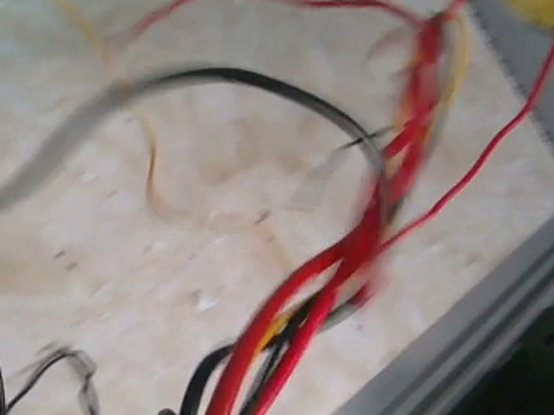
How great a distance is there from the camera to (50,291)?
0.311 meters

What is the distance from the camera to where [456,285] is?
1.680 feet

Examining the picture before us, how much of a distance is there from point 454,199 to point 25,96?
357 millimetres

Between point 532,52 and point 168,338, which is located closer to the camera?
point 168,338

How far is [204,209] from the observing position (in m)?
0.392

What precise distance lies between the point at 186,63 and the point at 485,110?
327 millimetres

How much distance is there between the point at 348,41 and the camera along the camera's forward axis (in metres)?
0.548

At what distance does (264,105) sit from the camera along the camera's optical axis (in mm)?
458

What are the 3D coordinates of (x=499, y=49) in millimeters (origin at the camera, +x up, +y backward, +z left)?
(170, -758, -240)

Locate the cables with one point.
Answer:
(286,297)

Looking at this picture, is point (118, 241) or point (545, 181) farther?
point (545, 181)

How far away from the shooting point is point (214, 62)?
1.461 feet

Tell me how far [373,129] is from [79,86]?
0.244 metres

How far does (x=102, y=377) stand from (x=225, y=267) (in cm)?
10.6

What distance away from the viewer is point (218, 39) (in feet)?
1.496

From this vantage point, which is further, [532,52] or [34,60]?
[532,52]

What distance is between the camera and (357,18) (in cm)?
56.9

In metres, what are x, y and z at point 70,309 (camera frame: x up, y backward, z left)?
(-0.052, -0.313, 0.106)
